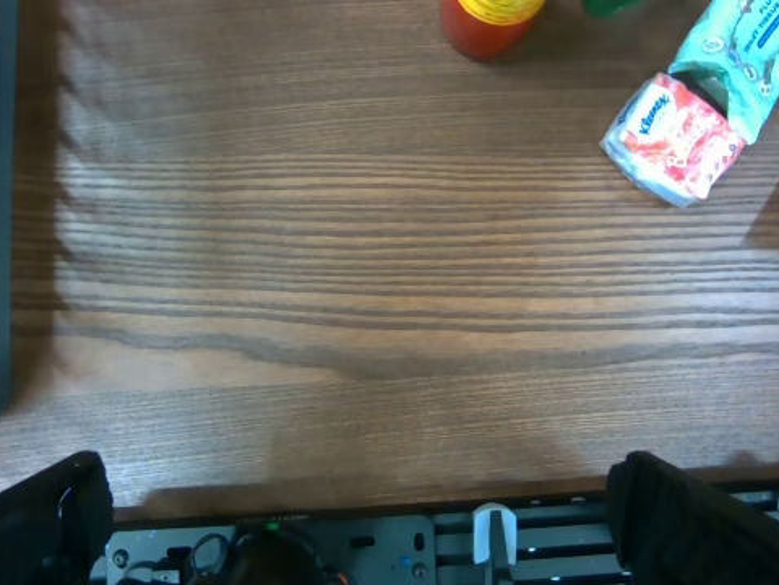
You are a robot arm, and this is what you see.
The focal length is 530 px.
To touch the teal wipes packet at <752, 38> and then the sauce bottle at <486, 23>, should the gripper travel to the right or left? Left
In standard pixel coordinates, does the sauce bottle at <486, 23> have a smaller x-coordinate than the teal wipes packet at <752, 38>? Yes
